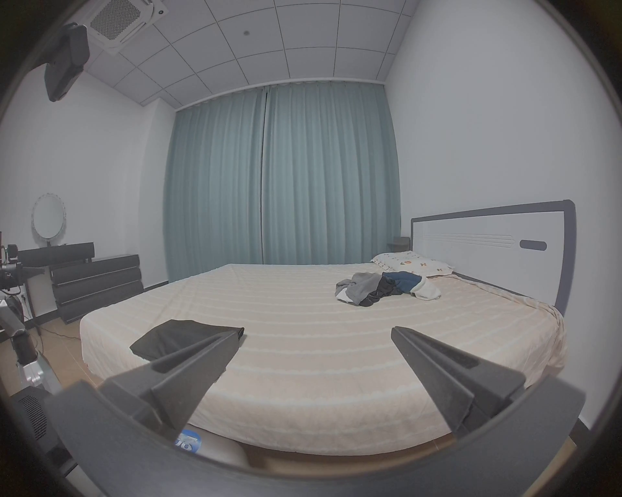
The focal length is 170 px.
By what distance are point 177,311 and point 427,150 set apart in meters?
2.110

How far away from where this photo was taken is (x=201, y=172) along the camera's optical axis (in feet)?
6.362

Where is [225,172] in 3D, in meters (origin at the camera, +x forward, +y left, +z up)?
(1.927, 1.103, 0.984)

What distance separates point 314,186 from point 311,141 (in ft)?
1.949

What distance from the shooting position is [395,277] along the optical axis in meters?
0.809

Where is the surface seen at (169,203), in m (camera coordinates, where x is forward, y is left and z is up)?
(1.995, 2.103, 0.677)

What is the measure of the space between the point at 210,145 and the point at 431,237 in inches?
112.81

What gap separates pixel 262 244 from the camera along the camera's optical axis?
1.987 m

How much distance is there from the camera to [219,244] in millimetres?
2013

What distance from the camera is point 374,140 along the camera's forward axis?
1.818m

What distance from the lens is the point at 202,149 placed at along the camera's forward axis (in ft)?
6.263

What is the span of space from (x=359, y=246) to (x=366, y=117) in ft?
5.599

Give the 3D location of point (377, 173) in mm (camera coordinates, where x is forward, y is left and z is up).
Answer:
(1861, -814, 919)

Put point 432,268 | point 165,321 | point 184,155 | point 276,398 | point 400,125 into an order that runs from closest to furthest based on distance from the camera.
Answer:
1. point 276,398
2. point 165,321
3. point 432,268
4. point 400,125
5. point 184,155

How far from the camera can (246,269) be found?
1.494 m

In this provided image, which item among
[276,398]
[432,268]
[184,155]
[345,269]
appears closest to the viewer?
[276,398]

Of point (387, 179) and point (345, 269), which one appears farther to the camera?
point (387, 179)

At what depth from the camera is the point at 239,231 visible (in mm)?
1986

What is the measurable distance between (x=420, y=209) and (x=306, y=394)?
5.784 feet

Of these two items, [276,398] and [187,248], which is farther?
[187,248]

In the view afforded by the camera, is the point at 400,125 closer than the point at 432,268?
No

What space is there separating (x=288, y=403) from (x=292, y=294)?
0.605 meters

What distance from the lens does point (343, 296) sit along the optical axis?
0.729 metres
